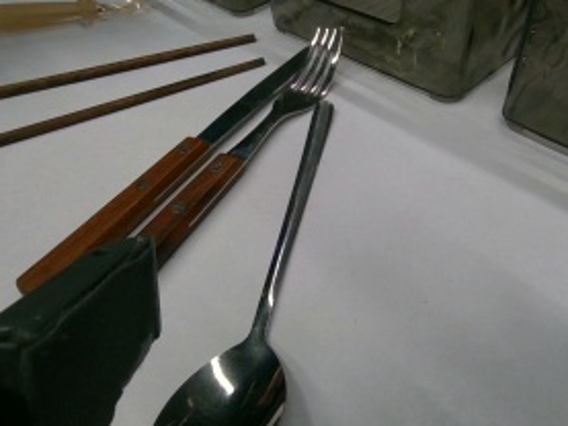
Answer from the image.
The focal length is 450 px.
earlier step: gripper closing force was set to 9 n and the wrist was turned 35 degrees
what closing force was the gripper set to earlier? the gripper closing force was set to 9 n.
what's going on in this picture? some cutlery and a pair of chopsticks are lying on a white surface near some dark see-through bins, with a dark gripper finger at the lower left.
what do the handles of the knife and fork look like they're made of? they look like they're made of reddish-brown wood with metal rivets.
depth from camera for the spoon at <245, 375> about 0.133 m
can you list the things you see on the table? knife, fork, spoon, two chopsticks, dark see-through bins
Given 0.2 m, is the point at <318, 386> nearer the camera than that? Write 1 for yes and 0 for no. 1
